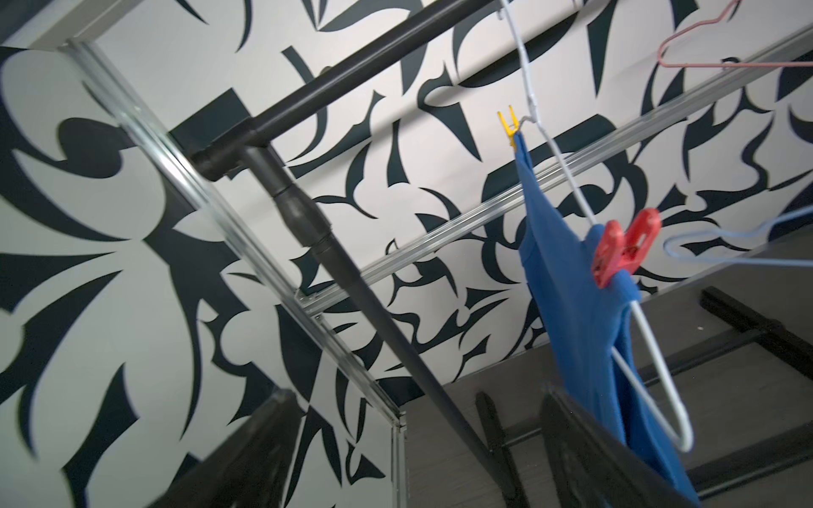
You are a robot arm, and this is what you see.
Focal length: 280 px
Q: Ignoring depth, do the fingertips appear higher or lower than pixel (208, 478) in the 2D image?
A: In the 2D image, the fingertips appear higher than pixel (208, 478).
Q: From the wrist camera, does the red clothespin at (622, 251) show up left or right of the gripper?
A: Confirmed: right.
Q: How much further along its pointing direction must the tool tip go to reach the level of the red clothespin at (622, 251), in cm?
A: 7 cm ahead.
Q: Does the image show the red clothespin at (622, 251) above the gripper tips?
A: Yes.
